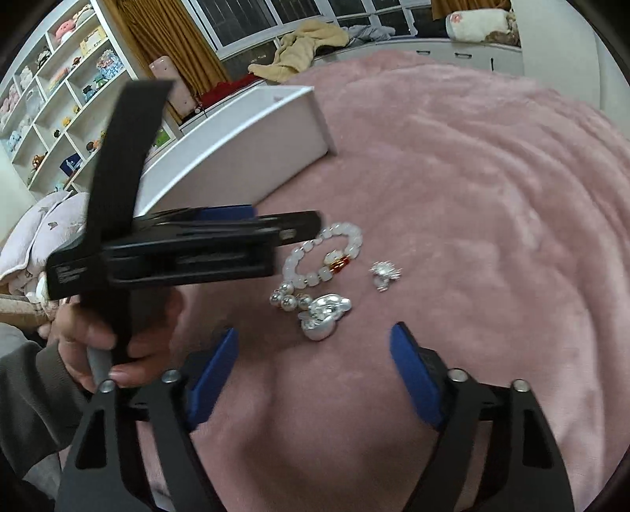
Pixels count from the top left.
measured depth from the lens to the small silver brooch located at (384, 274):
15.9cm
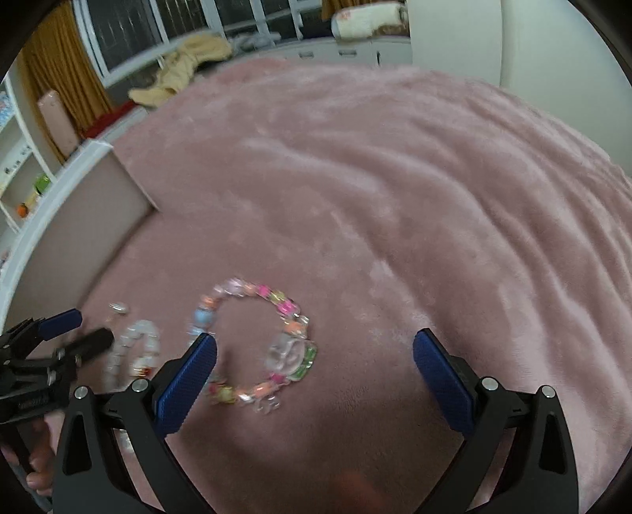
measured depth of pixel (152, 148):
33.4cm
